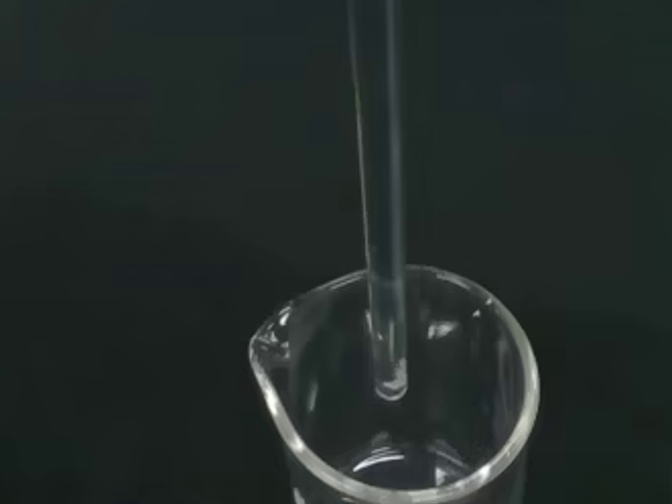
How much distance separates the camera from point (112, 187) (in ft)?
1.595

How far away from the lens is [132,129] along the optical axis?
0.505 metres

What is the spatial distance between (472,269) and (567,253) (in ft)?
0.114

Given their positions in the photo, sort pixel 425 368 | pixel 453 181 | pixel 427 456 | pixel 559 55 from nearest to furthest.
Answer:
pixel 425 368 → pixel 427 456 → pixel 453 181 → pixel 559 55

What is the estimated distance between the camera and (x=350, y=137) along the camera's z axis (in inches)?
19.51

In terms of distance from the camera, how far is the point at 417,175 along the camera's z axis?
481 millimetres

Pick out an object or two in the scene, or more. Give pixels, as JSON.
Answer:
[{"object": "rod", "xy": [374, 55]}]

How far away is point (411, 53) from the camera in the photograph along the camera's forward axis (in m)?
0.521

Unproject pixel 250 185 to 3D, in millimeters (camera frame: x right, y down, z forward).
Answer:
(-33, -26, 483)

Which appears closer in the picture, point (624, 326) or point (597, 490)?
point (597, 490)

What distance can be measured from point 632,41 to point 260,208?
0.171 metres

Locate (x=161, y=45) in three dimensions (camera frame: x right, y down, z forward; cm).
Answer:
(-7.6, -9.0, 53.4)

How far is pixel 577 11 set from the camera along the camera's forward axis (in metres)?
0.532

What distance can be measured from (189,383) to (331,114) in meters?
0.134

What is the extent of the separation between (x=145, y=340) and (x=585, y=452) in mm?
154

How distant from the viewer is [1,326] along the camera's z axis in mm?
450

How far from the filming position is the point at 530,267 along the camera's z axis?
0.453 meters

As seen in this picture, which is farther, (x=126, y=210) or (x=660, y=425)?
(x=126, y=210)
